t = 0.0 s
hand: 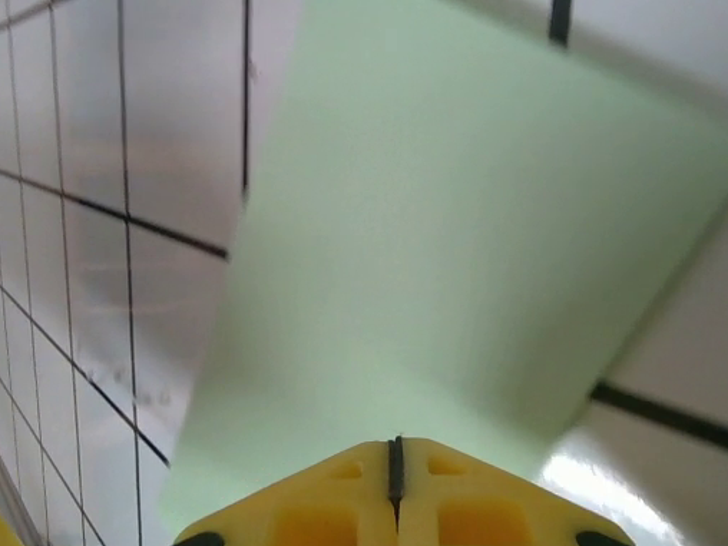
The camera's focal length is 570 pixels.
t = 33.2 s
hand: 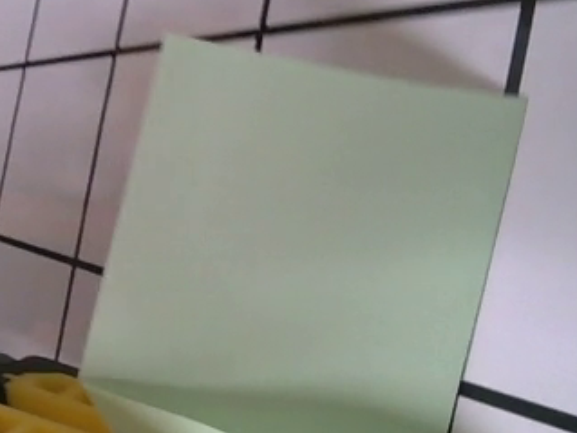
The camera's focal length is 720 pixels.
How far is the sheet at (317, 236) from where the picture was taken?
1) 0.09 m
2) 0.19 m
2
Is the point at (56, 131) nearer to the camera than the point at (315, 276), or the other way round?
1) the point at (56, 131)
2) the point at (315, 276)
2
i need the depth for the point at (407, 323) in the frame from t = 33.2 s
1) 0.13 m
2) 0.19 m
2
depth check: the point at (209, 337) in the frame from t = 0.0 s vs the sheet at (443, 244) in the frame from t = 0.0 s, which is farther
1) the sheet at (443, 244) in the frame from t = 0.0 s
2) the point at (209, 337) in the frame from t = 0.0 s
2
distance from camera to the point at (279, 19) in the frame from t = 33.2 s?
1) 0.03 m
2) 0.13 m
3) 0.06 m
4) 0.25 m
4
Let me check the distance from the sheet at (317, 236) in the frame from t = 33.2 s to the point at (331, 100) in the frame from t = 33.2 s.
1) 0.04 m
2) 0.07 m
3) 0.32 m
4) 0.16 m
1
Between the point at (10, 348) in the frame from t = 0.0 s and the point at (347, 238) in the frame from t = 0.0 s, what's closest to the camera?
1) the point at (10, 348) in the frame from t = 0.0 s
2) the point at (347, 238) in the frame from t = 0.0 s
2
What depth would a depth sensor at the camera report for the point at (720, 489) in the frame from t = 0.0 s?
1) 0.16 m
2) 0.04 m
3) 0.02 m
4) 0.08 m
4
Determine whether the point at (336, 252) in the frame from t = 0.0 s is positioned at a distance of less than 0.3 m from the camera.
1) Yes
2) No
1
